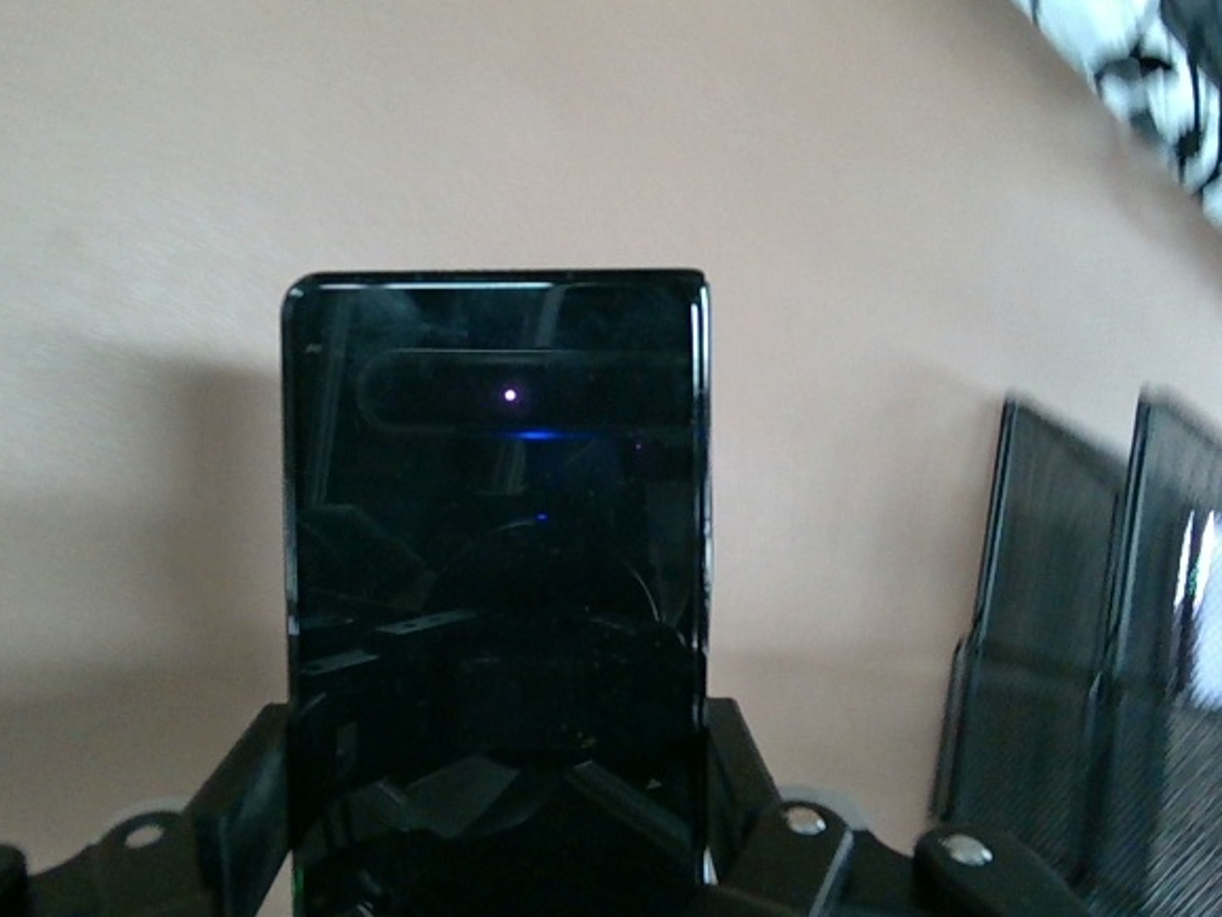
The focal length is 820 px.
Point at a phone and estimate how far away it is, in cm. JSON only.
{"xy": [498, 494], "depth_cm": 13.4}
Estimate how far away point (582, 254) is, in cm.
28.5
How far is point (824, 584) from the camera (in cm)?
35.6
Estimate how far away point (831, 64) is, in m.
0.36
